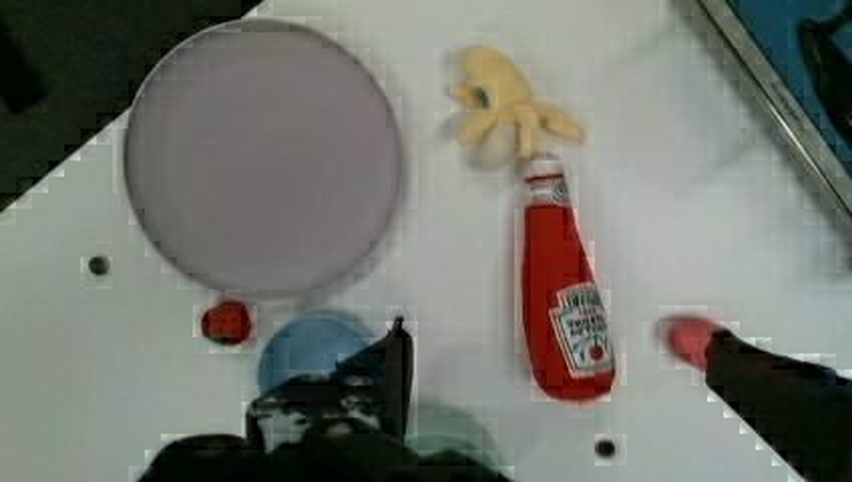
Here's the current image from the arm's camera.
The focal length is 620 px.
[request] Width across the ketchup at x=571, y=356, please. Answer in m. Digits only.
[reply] 0.058
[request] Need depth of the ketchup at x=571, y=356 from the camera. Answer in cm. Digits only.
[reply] 52.0
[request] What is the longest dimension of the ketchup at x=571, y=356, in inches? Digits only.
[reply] 8.2
